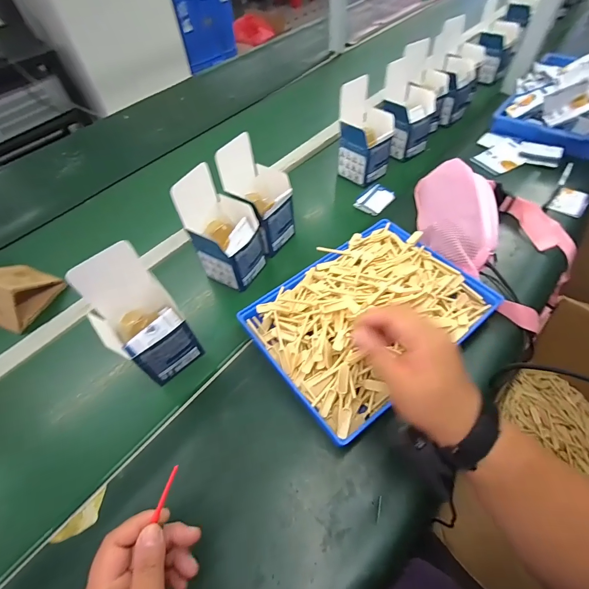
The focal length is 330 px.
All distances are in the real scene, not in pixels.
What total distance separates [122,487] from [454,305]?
0.50 metres

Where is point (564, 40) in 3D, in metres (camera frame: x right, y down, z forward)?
(1.085, -1.024, 1.334)

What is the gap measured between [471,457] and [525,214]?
51.5cm

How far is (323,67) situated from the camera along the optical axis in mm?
1188

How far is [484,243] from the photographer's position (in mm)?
534

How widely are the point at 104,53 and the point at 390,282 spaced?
2189mm

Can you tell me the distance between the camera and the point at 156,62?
6.582 feet

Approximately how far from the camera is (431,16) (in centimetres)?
123.3

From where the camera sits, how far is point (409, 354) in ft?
0.94

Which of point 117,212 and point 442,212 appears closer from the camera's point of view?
point 442,212

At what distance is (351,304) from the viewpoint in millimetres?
445

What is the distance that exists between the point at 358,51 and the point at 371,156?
83.2 cm

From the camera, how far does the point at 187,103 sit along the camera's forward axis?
111.5 cm

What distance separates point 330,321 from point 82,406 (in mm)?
975

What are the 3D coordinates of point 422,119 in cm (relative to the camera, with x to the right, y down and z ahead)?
(29.6, -40.3, 76.1)

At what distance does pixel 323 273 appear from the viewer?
1.693ft

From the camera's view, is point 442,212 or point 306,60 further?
point 306,60

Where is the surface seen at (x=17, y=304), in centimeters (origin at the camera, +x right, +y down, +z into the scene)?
(-44.9, 1.5, 53.0)

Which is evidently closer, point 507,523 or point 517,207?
point 507,523

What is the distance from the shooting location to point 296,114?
4.096ft

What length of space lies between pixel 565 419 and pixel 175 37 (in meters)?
2.60

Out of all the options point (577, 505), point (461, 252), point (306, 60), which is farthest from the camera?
point (306, 60)

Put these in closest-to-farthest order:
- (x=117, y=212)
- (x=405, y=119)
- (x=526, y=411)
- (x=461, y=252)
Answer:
(x=461, y=252)
(x=405, y=119)
(x=526, y=411)
(x=117, y=212)
